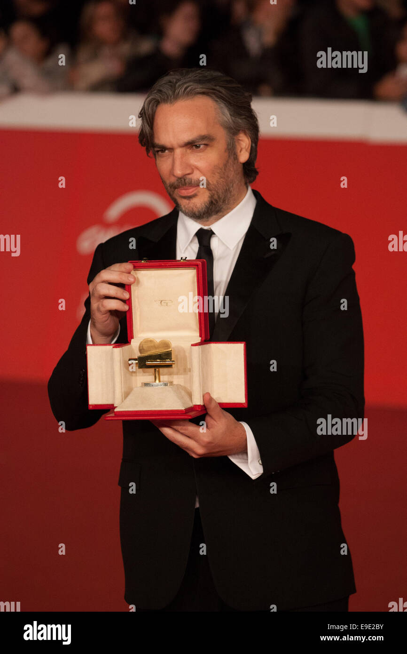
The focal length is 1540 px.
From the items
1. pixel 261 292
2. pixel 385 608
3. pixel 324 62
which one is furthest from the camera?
pixel 324 62

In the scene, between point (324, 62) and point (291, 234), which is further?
point (324, 62)

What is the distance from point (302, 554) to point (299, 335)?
55cm

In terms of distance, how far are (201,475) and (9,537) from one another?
3.08 metres

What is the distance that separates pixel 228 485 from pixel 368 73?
13.3 ft

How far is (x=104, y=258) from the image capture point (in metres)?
4.38

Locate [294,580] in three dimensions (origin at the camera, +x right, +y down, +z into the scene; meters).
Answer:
(0.22, 0.62, 3.78)

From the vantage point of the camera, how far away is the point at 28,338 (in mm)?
7027

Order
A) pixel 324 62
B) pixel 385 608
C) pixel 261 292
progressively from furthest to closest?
pixel 324 62 → pixel 385 608 → pixel 261 292

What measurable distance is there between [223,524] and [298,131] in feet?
11.6

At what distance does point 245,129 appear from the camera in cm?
430

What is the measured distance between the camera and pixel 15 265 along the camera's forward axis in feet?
23.0

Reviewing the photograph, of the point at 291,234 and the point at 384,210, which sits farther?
the point at 384,210

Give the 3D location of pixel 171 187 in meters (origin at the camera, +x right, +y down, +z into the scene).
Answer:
(-0.08, -0.36, 3.99)

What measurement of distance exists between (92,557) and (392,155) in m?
2.16

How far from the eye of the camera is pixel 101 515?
673 centimetres

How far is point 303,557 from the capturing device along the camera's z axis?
3.80m

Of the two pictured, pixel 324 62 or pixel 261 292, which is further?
pixel 324 62

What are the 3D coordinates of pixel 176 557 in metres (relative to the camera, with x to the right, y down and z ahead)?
(-0.07, 0.56, 3.73)

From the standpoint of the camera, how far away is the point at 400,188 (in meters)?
6.62

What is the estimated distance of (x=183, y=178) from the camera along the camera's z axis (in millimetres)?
3939

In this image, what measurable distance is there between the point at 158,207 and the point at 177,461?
126 inches

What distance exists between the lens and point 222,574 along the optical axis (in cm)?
371
